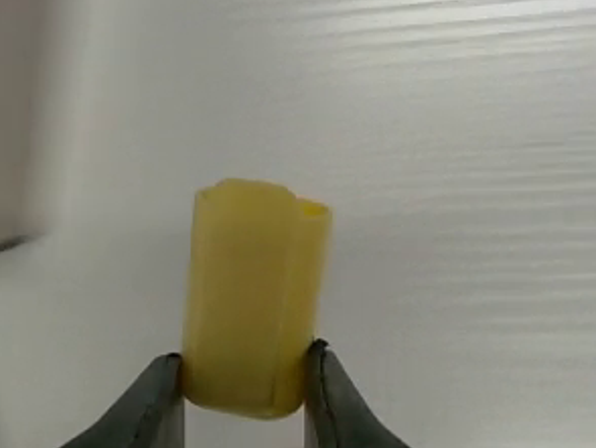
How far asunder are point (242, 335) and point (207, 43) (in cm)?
10.4

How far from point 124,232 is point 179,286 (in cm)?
2.2

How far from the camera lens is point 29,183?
0.223 m

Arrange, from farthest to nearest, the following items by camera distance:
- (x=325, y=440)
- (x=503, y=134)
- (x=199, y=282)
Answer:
1. (x=503, y=134)
2. (x=199, y=282)
3. (x=325, y=440)

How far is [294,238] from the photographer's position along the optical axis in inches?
5.16

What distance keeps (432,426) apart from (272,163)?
85 millimetres

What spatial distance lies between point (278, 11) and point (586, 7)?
0.077 metres

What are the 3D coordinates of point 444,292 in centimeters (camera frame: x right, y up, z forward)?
(3.9, -1.9, 21.6)

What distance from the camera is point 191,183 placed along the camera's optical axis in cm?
21.9

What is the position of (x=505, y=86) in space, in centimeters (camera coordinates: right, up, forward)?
(5.3, 3.5, 20.7)

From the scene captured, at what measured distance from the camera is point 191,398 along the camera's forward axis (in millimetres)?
141

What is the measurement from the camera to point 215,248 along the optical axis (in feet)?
0.437

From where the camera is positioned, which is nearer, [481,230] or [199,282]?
[199,282]

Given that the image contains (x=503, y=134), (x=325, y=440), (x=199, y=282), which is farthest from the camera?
(x=503, y=134)

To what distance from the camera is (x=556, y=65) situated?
0.674 ft

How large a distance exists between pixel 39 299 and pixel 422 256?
0.109 m

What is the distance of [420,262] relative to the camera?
8.48 inches

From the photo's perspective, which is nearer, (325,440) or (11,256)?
(325,440)

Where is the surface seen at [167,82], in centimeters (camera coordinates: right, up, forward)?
(-3.5, 3.8, 21.6)

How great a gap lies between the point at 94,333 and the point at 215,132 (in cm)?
6.8

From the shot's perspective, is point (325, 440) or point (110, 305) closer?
point (325, 440)

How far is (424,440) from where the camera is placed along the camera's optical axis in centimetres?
22.2

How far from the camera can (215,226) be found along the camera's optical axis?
0.437ft
